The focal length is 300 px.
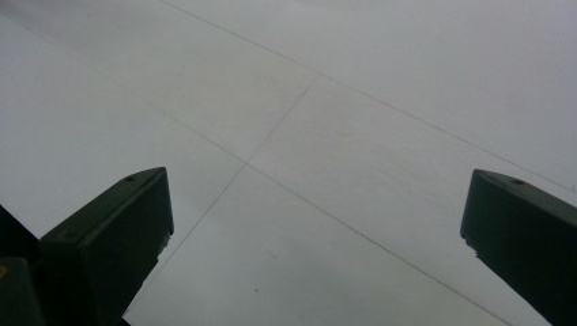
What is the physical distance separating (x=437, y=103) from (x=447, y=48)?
5.8cm

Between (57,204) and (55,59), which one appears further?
(55,59)

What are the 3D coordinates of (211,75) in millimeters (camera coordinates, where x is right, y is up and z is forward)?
(-59, 69, 229)

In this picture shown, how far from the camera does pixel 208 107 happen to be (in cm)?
21.5

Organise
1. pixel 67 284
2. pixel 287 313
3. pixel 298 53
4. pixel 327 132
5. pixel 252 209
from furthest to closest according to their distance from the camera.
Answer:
pixel 298 53 > pixel 327 132 > pixel 252 209 > pixel 287 313 > pixel 67 284

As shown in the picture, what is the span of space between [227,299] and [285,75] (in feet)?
0.52

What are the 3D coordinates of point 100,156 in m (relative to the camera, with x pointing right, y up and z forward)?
(-0.128, 0.005, 0.200)

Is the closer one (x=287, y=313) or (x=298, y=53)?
(x=287, y=313)

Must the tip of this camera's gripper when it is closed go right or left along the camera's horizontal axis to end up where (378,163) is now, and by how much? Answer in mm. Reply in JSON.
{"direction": "right", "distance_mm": 50}

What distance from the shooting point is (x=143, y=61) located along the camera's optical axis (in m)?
0.24

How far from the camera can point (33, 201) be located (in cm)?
18.7

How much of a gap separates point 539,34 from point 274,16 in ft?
0.71

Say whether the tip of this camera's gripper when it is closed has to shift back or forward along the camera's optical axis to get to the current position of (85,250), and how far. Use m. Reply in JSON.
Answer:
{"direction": "back", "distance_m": 0.058}

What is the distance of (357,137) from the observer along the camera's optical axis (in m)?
0.20

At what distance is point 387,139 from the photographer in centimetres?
19.8

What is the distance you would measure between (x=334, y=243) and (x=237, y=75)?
14.4cm

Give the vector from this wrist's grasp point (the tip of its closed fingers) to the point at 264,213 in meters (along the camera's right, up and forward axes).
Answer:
(-0.023, -0.022, 0.066)

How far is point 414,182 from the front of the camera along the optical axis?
0.602 ft

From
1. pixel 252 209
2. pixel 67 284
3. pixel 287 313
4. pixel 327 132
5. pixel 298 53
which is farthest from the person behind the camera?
pixel 298 53

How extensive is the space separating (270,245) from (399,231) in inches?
2.96

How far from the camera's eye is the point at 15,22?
10.45 inches

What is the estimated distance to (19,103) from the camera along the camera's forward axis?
22.3 centimetres

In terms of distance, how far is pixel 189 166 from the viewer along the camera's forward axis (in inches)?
7.66

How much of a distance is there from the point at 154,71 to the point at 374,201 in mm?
193

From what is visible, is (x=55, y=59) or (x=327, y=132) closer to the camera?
(x=327, y=132)

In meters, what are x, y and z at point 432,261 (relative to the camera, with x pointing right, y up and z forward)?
(0.080, -0.054, 0.163)

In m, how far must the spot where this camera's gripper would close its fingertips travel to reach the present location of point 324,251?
0.07
